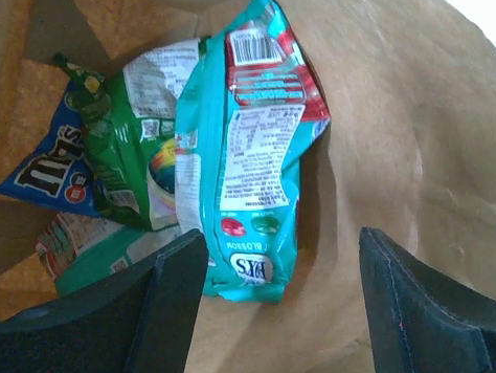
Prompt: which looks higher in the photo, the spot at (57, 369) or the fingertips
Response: The fingertips

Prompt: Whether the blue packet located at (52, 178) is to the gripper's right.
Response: No

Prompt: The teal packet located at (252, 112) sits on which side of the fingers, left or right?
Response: left

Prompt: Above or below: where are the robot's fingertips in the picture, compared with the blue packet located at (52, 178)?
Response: Below

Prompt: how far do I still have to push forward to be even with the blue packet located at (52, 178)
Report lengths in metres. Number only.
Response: 0.114

